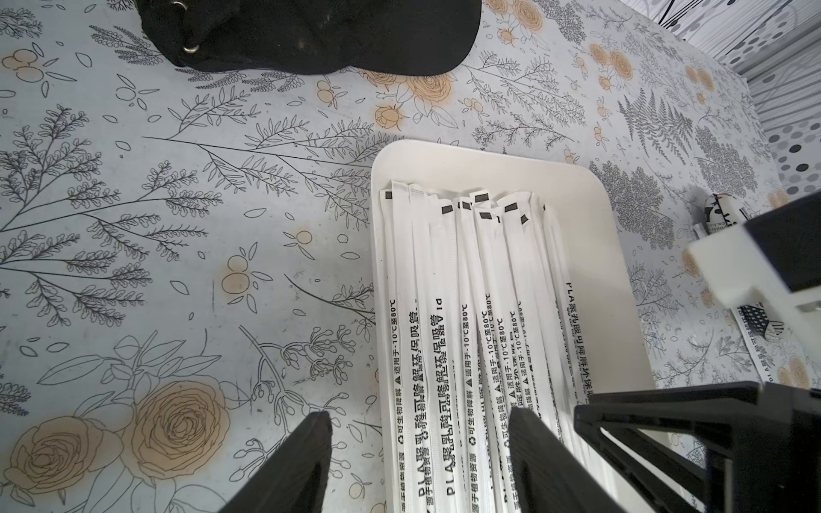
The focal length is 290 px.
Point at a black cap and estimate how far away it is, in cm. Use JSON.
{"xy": [297, 36], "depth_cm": 17.9}
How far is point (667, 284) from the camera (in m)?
0.287
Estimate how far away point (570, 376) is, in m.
0.210
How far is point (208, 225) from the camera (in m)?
0.153
